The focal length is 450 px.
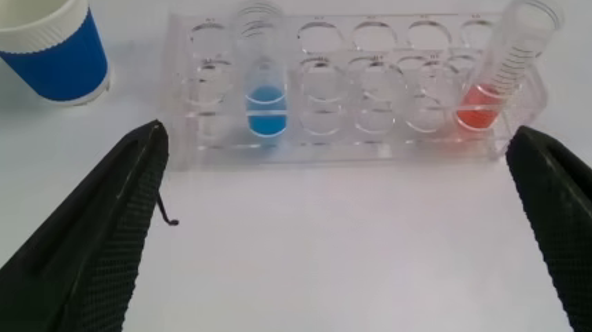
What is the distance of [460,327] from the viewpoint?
27.5cm

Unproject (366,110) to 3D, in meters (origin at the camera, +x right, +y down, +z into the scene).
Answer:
(0.046, -0.036, 0.290)

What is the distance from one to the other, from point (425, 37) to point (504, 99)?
66 mm

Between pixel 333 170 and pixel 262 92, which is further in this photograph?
pixel 333 170

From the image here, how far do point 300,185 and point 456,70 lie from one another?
13.0 cm

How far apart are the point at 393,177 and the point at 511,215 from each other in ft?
0.28

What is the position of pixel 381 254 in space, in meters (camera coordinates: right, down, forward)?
(0.056, 0.058, 0.295)

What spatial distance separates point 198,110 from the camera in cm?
27.5

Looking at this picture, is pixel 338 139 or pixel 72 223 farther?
pixel 338 139

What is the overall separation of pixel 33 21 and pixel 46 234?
26.9cm

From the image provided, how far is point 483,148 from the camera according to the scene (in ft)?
1.09

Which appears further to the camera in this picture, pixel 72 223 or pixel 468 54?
pixel 468 54

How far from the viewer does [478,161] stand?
1.077ft

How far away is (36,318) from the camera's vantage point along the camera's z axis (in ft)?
0.22

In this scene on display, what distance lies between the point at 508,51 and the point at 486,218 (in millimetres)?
117

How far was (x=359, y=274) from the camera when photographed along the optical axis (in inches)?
11.37

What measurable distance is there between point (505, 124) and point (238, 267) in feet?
0.67

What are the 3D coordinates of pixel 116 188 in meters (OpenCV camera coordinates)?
(-0.037, 0.005, 0.092)

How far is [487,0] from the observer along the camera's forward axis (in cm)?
40.9

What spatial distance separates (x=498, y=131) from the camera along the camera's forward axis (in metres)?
0.31

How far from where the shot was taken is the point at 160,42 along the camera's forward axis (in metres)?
0.38
